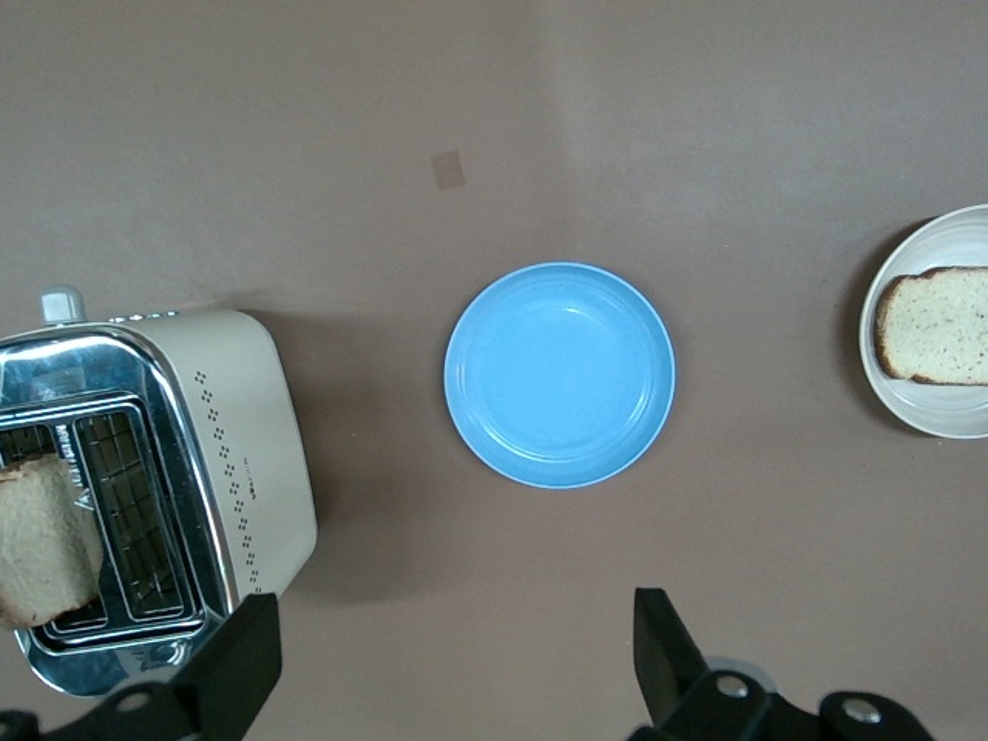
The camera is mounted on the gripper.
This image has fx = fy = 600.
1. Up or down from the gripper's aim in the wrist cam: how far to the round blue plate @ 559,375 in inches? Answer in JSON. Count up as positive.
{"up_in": 1.2}
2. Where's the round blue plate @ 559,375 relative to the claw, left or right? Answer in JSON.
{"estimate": "right"}
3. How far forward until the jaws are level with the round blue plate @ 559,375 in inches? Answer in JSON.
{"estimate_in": 14.6}
